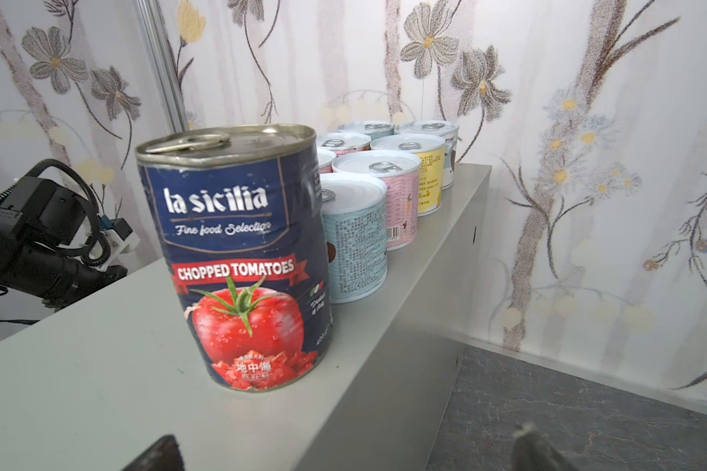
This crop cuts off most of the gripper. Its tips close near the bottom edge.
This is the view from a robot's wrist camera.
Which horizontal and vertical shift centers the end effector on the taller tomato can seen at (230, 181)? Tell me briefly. The move is 1.5 in left and 2.3 in up.
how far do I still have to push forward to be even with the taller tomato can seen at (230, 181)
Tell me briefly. Approximately 2.2 in.
